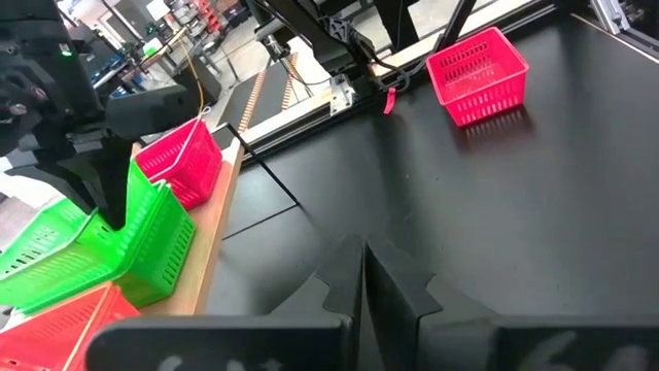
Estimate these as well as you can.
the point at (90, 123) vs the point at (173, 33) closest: point at (90, 123)
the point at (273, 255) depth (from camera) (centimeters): 57
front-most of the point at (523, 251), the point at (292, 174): point at (523, 251)
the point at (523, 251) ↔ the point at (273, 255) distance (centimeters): 37
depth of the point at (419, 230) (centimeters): 46
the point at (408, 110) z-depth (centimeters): 68
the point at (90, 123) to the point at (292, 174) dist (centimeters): 49
